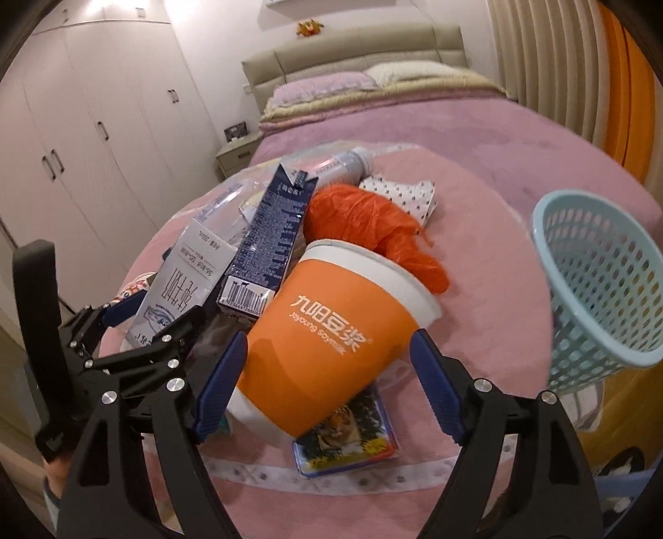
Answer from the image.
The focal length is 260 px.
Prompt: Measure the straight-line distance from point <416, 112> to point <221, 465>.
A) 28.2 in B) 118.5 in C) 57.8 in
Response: C)

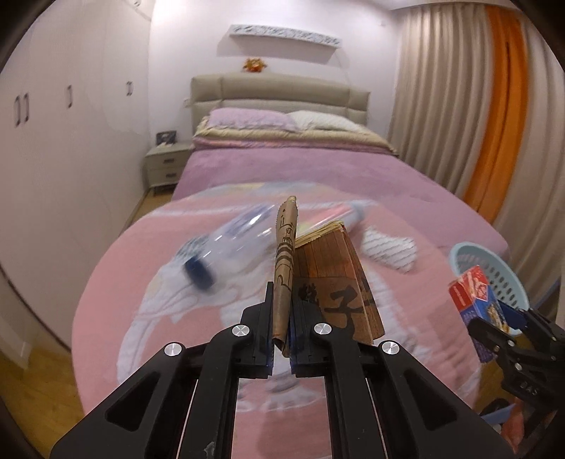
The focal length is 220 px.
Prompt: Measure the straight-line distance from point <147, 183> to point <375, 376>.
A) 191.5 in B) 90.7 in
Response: B)

